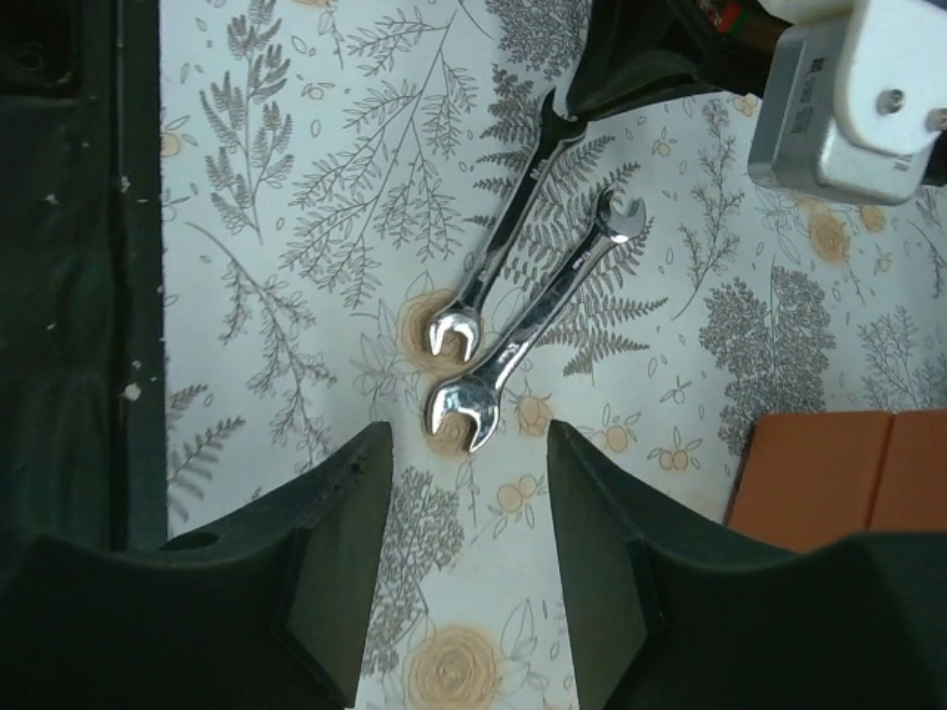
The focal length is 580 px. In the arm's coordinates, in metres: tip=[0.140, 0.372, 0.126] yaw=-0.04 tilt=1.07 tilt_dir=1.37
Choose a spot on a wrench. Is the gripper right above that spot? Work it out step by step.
Wrench: at (471, 392)
Going straight down, the gripper lands at: (399, 446)
Gap right in the picture ≈ 0.030 m
Gap up in the picture ≈ 0.024 m
Picture right, in the arm's axes = (cos(yaw), sin(yaw)) = (cos(-0.04), sin(-0.04)) = (0.999, -0.040)
Picture up, in the arm's axes = (-sin(yaw), cos(yaw)) = (0.040, 0.999)
Move = gap right × picture right + gap up × picture up = 0.030 × (0.999, -0.040) + 0.024 × (0.040, 0.999) = (0.031, 0.023) m
Goal = tip + move = (0.140, 0.372) + (0.031, 0.023) = (0.171, 0.395) m
Length of the move = √(0.031² + 0.023²) = 0.039 m
Lined up (within 0.02 m)? 0.039 ≥ 0.02, so no
